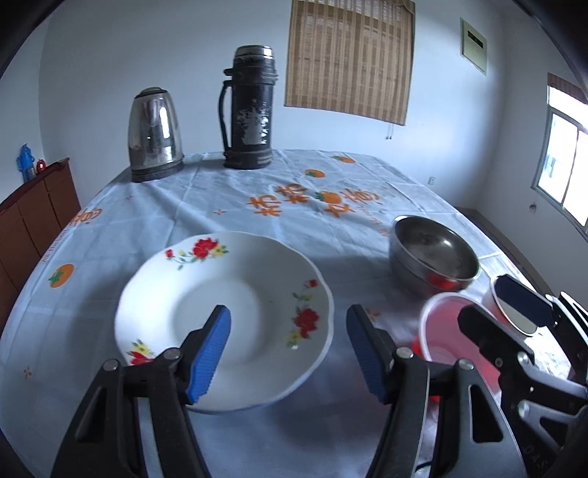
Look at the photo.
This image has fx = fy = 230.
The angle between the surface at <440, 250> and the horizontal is 26°.
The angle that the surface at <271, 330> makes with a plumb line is 69°.
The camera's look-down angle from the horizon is 35°.
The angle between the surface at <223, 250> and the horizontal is 35°.
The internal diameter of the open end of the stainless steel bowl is 4.5 inches.
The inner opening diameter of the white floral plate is 6.5 inches.
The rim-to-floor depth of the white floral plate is 1.2 inches.
